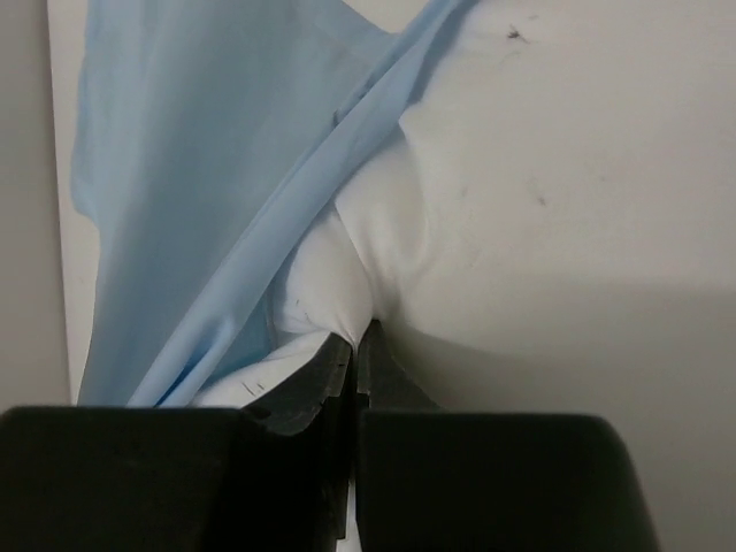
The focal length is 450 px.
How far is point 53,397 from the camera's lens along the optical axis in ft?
1.996

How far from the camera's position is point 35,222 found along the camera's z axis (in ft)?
1.842

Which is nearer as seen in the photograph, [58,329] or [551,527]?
[551,527]

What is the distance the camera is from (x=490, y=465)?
0.102 feet

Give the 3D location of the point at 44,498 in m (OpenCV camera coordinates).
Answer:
(-0.022, 0.015, 0.030)

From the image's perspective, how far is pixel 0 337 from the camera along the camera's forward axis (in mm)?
551

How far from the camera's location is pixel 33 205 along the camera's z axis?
0.558m

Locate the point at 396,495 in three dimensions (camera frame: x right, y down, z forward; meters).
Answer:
(0.001, 0.015, 0.030)

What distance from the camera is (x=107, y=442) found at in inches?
1.26

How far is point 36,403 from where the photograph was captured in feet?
1.945

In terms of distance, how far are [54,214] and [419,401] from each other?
65.8 centimetres

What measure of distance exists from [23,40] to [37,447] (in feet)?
2.267

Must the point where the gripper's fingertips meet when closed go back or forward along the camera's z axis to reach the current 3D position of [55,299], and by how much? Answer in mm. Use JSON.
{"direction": "forward", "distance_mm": 444}

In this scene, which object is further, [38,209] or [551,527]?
[38,209]

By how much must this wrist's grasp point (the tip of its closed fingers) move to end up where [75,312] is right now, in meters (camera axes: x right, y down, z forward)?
(-0.386, 0.032, 0.429)

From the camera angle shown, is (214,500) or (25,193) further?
(25,193)

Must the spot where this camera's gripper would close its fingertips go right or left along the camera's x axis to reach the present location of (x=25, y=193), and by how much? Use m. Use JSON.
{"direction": "left", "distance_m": 0.429}

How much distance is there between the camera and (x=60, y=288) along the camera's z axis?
59.3 centimetres

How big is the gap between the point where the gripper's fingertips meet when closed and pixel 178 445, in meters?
0.118

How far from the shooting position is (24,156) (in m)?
0.543

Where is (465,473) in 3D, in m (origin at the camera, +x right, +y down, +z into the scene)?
(0.006, 0.014, 0.031)

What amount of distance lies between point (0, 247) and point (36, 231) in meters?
0.041

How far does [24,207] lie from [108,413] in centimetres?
67.0
